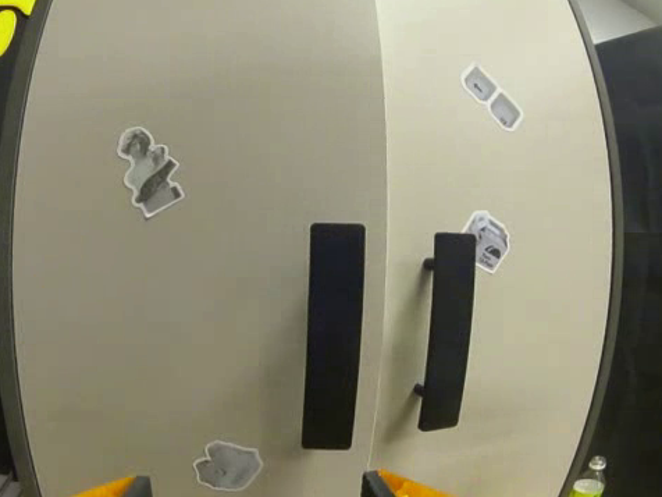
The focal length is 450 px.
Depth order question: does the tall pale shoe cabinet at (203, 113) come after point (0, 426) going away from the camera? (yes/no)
No
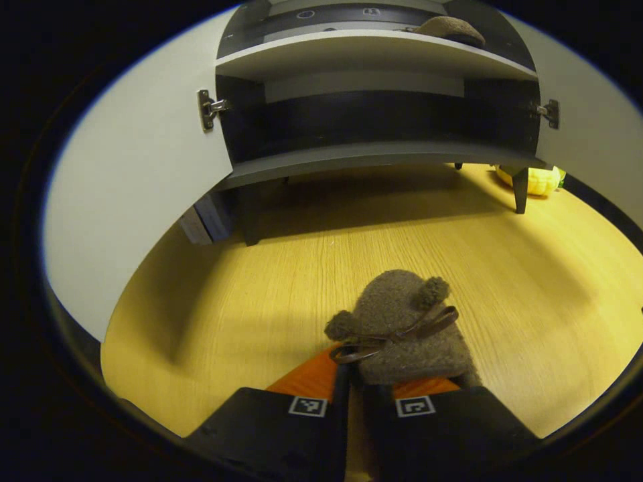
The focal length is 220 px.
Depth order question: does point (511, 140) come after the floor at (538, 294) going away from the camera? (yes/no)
Yes
